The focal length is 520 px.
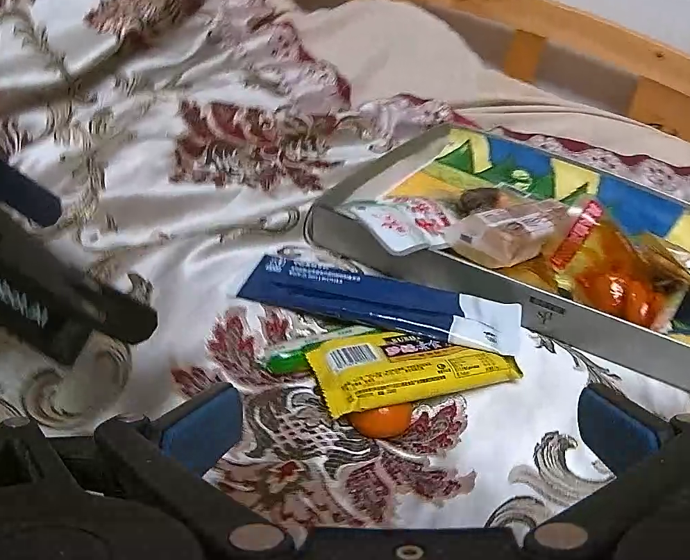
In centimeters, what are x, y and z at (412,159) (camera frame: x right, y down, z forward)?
(6.5, -11.8, 49.5)

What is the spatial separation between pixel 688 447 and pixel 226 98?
1.600ft

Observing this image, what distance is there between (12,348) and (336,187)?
0.261m

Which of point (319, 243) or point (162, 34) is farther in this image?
point (162, 34)

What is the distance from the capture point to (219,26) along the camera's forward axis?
1.882ft

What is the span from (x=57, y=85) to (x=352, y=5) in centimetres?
39.8

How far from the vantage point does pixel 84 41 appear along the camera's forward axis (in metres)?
0.439

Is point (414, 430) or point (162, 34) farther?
point (162, 34)

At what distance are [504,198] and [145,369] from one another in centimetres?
33.2

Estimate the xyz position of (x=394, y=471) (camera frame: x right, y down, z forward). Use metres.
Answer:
(0.023, 0.094, 0.242)

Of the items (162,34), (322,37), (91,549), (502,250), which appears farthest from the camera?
(322,37)

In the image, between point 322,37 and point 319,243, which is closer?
point 319,243

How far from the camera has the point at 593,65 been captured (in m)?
0.592

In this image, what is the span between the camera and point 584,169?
0.482m

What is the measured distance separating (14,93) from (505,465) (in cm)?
46.4

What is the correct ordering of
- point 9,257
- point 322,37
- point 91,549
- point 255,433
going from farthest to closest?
point 322,37 > point 255,433 > point 9,257 > point 91,549

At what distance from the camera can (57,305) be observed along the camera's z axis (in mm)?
127

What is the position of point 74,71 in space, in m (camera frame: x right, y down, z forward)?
(-0.266, -0.194, 0.423)

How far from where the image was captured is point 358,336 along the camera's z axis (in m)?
0.286

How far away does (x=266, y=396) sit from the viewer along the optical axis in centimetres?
27.4

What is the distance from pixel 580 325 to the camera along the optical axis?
0.294 metres

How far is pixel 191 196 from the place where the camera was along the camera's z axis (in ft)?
1.257

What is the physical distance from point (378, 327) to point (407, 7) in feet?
1.709
